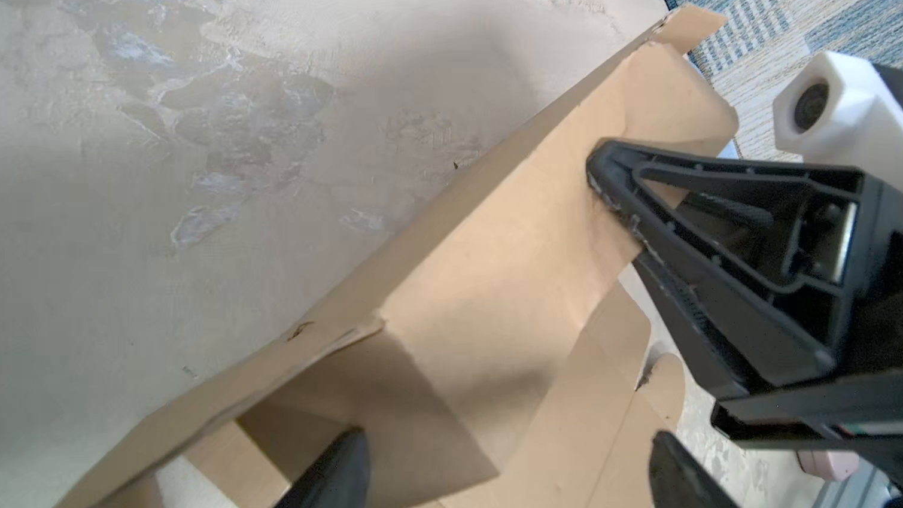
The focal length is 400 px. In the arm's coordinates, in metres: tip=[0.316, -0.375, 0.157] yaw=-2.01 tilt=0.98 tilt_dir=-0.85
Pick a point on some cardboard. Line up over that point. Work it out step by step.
Cardboard: at (427, 353)
Where the gripper would land: (503, 455)
Gap right in the image ~ -0.023 m
Gap up in the image ~ 0.020 m
Image right, in the arm's axes = (cos(yaw), sin(yaw)) = (cos(-2.01), sin(-2.01)) = (-0.425, -0.905)
Image up, in the arm's axes = (-sin(yaw), cos(yaw)) = (0.905, -0.425)
Move = gap right * image right + gap up * image up = -0.023 * (-0.425, -0.905) + 0.020 * (0.905, -0.425) = (0.028, 0.012) m
Goal = tip + move = (0.316, -0.375) + (0.028, 0.012) = (0.344, -0.363) m
Distance to move = sqrt(0.028**2 + 0.012**2) = 0.030 m
Lined up to begin with (within 0.02 m)? 0.030 >= 0.02, so no
